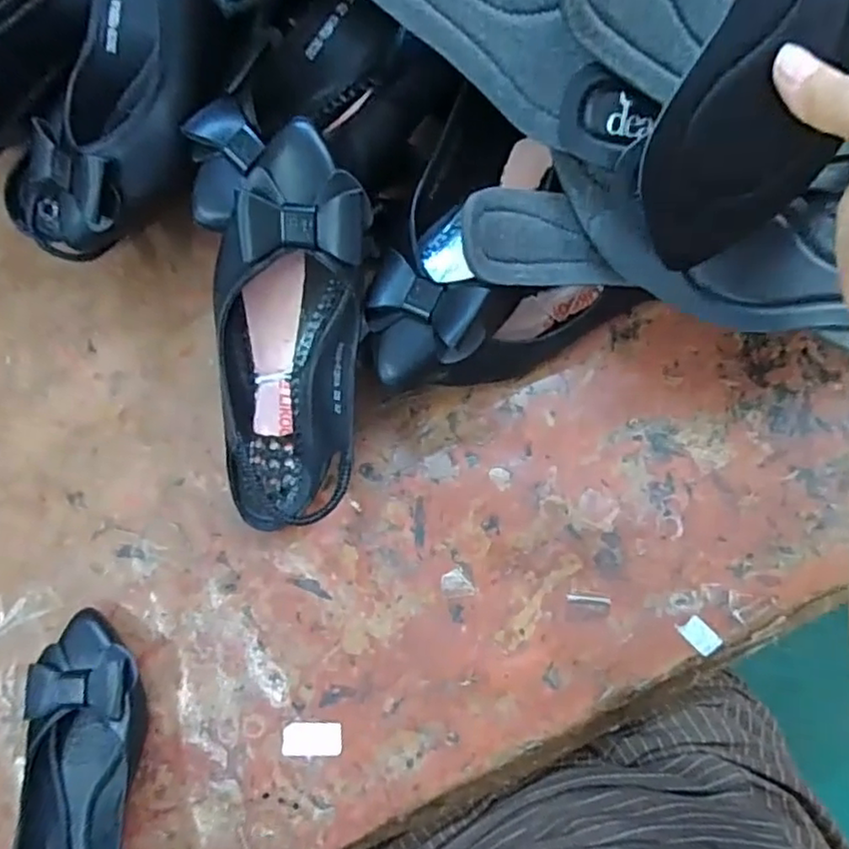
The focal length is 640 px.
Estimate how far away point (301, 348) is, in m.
0.372
